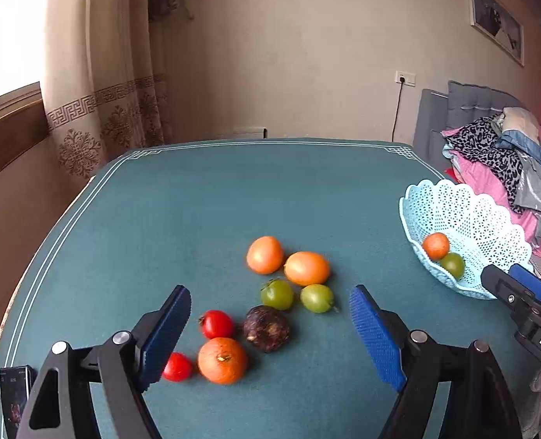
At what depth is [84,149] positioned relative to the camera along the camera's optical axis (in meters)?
0.48

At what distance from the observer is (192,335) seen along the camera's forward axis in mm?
195

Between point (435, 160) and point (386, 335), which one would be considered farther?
point (435, 160)

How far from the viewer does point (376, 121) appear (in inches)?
57.45

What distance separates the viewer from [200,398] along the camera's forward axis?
0.15 m

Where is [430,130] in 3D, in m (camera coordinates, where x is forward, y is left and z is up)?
(1.359, -1.149, 0.645)

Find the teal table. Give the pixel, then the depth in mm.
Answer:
(193,212), 333 mm

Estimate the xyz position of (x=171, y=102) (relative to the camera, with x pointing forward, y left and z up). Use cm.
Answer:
(125.5, 59.8, 71.8)

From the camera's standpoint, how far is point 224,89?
4.140ft

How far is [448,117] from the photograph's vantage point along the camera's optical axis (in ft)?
4.20

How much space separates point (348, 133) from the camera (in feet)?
4.94

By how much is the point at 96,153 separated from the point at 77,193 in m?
0.13

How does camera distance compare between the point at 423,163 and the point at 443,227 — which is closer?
the point at 443,227

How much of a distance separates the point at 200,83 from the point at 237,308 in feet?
4.56

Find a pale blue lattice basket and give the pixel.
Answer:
(478, 219)

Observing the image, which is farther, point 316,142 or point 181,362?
point 316,142

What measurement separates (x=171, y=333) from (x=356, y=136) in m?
1.69

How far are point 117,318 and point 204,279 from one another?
0.351 feet

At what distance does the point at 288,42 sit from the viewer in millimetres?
1120
